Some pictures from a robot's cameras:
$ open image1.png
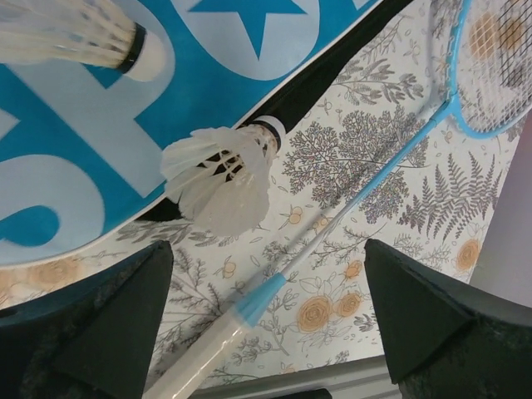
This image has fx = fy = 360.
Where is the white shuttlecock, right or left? Left.
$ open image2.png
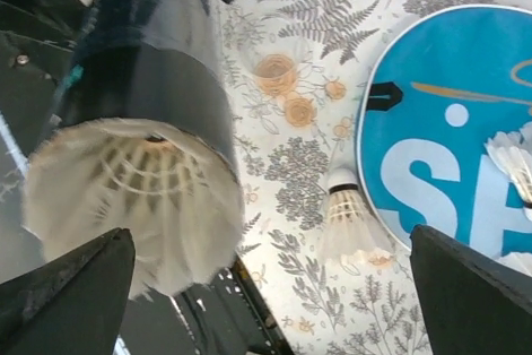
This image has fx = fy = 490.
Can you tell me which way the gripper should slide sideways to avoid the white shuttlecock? Right.
